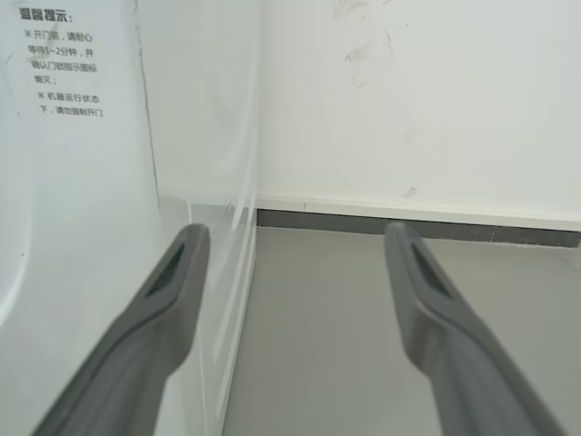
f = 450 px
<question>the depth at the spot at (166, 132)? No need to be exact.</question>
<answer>10 in</answer>
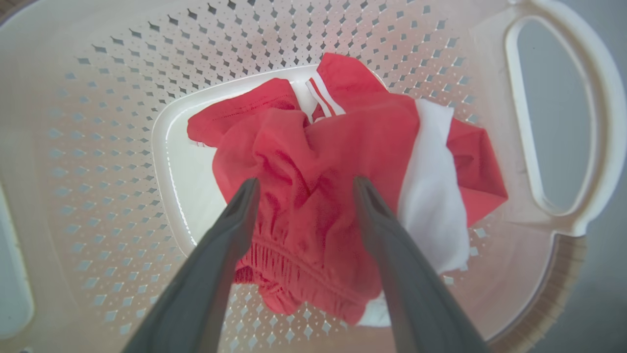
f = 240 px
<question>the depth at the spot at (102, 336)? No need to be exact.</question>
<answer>6 in</answer>
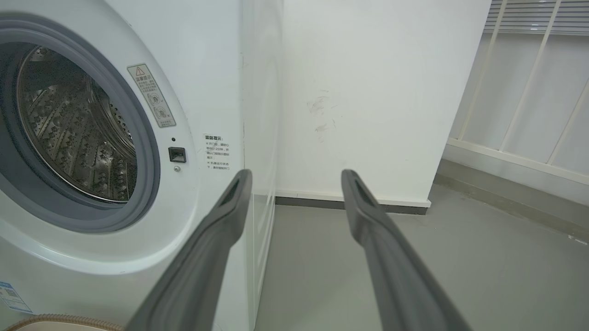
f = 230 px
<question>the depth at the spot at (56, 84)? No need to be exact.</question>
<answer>21 in</answer>
